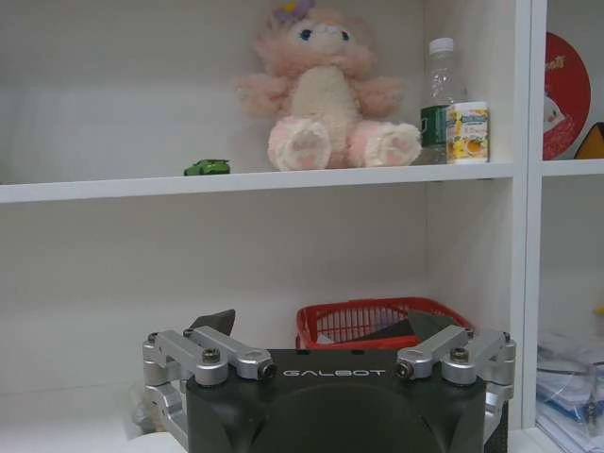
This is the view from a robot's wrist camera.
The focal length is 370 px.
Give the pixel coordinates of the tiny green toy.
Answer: (x=208, y=167)
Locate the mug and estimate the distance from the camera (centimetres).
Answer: Not in the image.
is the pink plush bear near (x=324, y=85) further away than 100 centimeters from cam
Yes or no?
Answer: No.
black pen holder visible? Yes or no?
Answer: No.
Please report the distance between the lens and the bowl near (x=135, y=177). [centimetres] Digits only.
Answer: No bowl visible.
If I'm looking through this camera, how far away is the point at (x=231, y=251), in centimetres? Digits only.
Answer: 65.8
